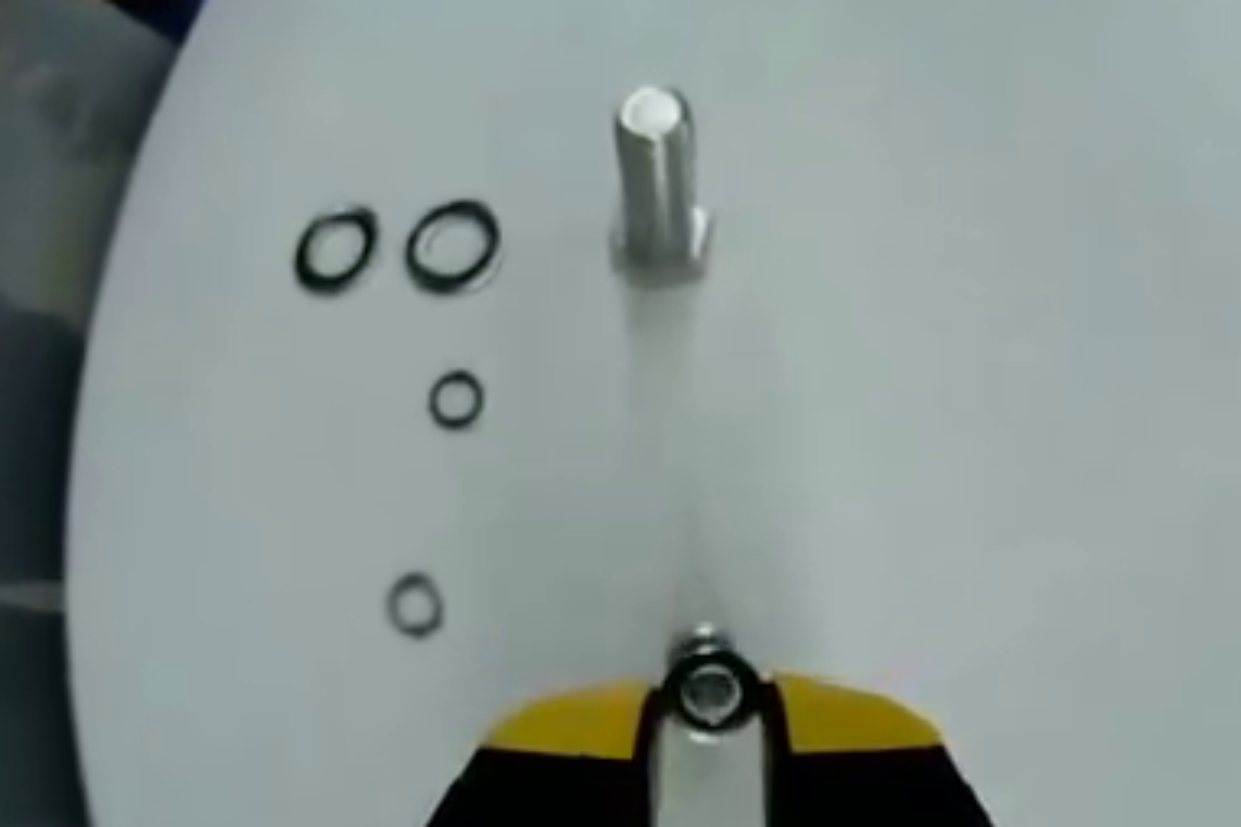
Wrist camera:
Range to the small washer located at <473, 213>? 8.8 inches
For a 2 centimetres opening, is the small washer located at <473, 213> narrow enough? no
